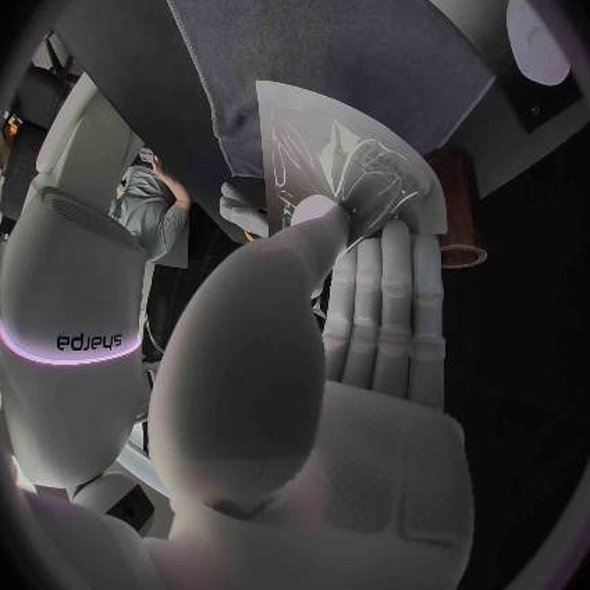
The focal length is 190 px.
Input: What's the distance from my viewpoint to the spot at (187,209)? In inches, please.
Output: 40.1 inches
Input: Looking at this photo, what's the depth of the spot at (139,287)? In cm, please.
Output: 25.2 centimetres
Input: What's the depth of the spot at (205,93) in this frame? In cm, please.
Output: 16.7 centimetres
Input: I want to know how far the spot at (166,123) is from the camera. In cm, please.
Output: 20.6 centimetres
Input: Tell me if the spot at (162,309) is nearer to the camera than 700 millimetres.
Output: no
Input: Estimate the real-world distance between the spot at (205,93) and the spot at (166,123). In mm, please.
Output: 100 millimetres
